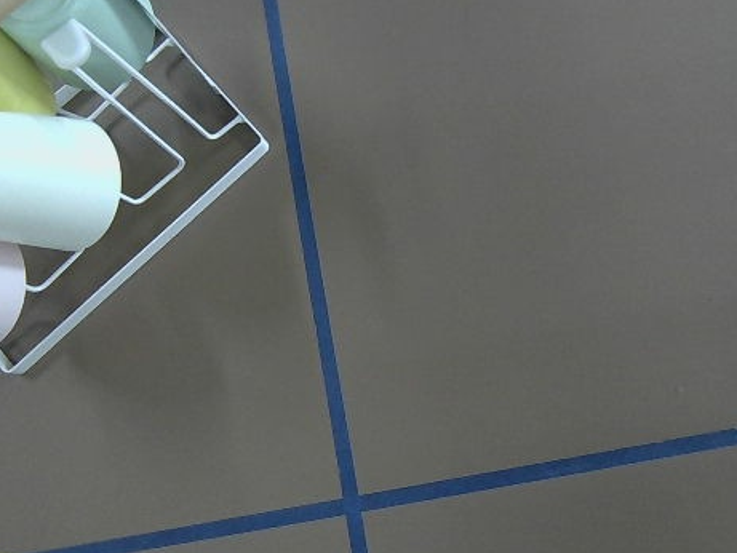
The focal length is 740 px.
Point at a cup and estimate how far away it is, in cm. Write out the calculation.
Pixel: (26, 179)
Endpoints: (3, 240), (12, 114)
Span in pixels = √((12 − 3)² + (240 − 114)²) = 126 px
Physical span ≈ 6.4 cm
Depth = focal length × physical span ÷ span in pixels = 740 × 6.4 ÷ 126 = 37.6 cm
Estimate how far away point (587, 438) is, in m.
0.45
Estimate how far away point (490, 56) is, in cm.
49.5
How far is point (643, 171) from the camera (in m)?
0.47
